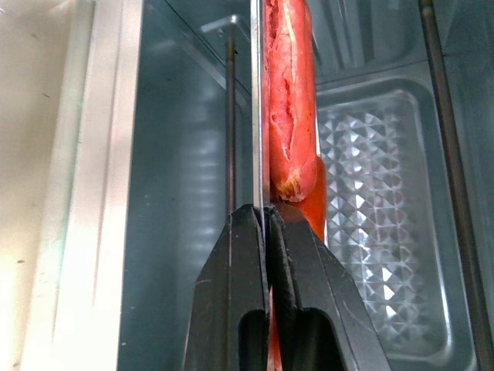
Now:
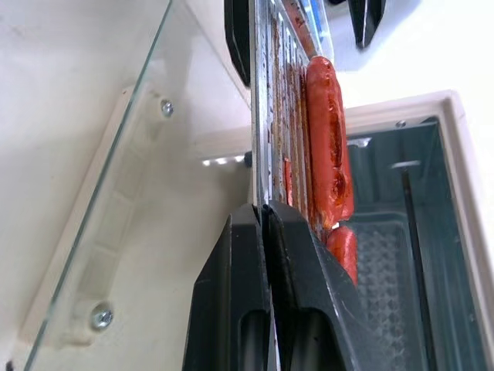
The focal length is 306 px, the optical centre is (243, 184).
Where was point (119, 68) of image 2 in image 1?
out of view
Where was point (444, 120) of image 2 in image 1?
out of view
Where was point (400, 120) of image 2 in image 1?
out of view
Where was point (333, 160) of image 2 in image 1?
moved
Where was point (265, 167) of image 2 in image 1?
moved
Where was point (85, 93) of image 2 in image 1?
out of view
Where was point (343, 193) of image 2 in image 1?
moved
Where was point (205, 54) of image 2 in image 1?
out of view
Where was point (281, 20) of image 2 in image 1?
out of view
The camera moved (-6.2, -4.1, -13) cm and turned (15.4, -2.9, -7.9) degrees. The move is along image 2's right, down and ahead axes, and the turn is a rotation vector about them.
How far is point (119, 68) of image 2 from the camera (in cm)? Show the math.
In image 1: out of view, so can't triangulate
Depth by eye ≈ 20.2 cm
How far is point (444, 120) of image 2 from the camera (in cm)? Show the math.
In image 1: out of view, so can't triangulate
Depth by eye ≈ 22.2 cm
